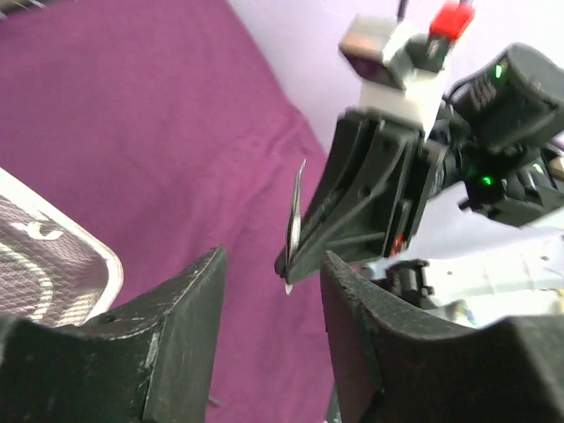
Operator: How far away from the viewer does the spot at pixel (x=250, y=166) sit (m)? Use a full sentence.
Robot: The spot at pixel (x=250, y=166) lies at roughly 0.534 m from the camera.
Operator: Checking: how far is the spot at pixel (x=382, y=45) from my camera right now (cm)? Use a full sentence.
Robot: From the lens, the spot at pixel (x=382, y=45) is about 19.7 cm away.
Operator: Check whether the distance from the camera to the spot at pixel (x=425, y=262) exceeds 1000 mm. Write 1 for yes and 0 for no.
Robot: 0
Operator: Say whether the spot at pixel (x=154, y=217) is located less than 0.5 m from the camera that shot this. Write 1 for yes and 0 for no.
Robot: 1
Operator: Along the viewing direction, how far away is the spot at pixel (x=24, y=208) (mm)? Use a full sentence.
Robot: The distance between the lens and the spot at pixel (x=24, y=208) is 234 mm.
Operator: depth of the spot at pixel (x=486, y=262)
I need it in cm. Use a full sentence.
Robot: The depth of the spot at pixel (x=486, y=262) is 50.6 cm.
